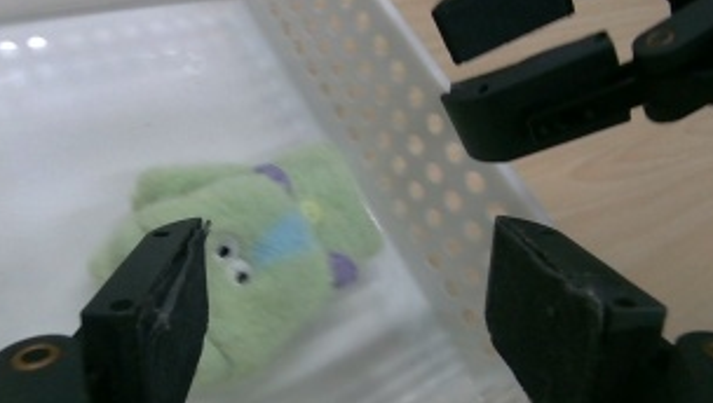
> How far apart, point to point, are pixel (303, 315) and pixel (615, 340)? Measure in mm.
133
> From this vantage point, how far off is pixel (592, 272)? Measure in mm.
80
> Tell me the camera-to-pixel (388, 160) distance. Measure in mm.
247
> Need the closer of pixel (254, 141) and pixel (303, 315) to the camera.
pixel (303, 315)
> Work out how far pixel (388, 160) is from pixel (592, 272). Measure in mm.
171
